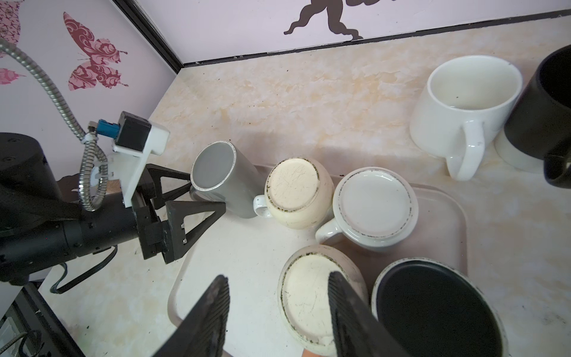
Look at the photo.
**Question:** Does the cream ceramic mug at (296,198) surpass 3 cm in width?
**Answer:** yes

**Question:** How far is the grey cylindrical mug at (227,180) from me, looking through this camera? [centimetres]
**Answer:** 25.6 cm

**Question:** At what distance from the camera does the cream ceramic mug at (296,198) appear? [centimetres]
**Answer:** 23.0 cm

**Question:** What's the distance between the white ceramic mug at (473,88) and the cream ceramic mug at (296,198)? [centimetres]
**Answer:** 27.1 cm

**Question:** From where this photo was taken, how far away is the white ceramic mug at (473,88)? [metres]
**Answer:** 0.261 m

